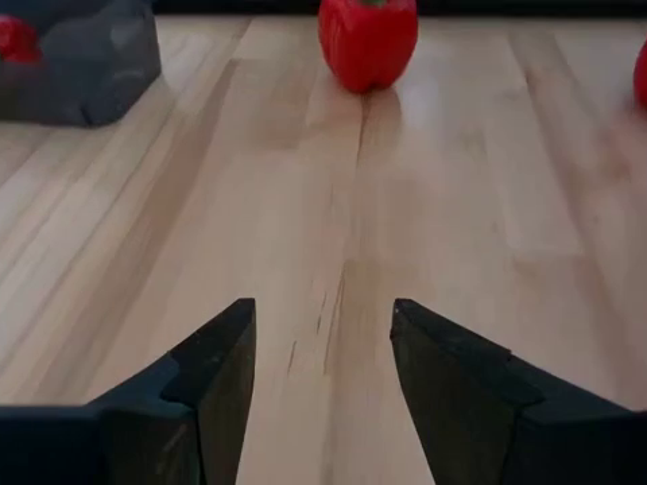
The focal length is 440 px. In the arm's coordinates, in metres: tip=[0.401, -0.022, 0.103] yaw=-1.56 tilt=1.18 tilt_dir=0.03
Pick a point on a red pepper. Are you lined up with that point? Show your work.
Red pepper: at (370, 27)
Spot straight below the gripper: (322, 472)
Error right in the image ≈ 0.048 m
Error up in the image ≈ 0.288 m
Image right, in the arm's axes = (cos(yaw), sin(yaw)) = (cos(-1.56), sin(-1.56)) = (0.011, -1.000)
Image up, in the arm's axes = (-sin(yaw), cos(yaw)) = (1.000, 0.011)
Move = error right × image right + error up × image up = 0.048 × (0.011, -1.000) + 0.288 × (1.000, 0.011) = (0.289, -0.045) m
New position = tip + move = (0.401, -0.022) + (0.289, -0.045) = (0.690, -0.067) m
Length of the move = √(0.289² + (-0.045)²) = 0.292 m
Lined up (within 0.02 m)? 0.292 ≥ 0.02, so no
